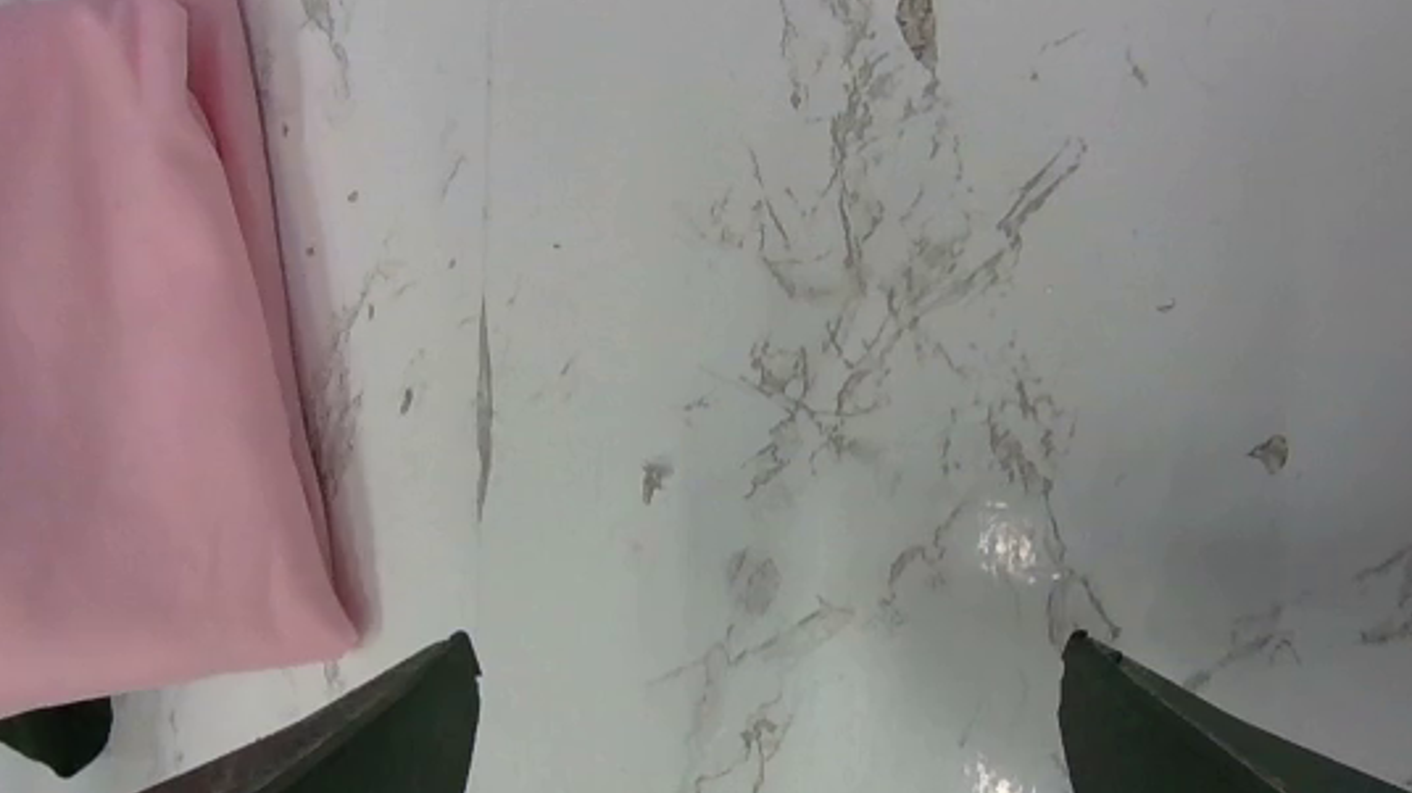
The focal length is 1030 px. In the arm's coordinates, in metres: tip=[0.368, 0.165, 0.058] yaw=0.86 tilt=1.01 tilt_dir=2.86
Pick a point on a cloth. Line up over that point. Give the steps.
Cloth: pixel (133, 507)
Where the gripper would land: (907, 642)
Offset right in the image: about -0.203 m
Offset up in the image: about 0.029 m
Image right, in the arm's axes = (cos(yaw), sin(yaw)) = (cos(0.86), sin(0.86)) = (0.652, 0.758)
Image up, in the arm's axes = (-sin(yaw), cos(yaw)) = (-0.758, 0.652)
Move = offset right * image right + offset up * image up = -0.203 * (0.652, 0.758) + 0.029 * (-0.758, 0.652) = (-0.154, -0.135) m
New position = tip + move = (0.368, 0.165) + (-0.154, -0.135) = (0.214, 0.030) m
Distance to move = sqrt((-0.154)^2 + (-0.135)^2) = 0.205 m
Lined up already (within 0.02 m)? 0.205 >= 0.02, so no
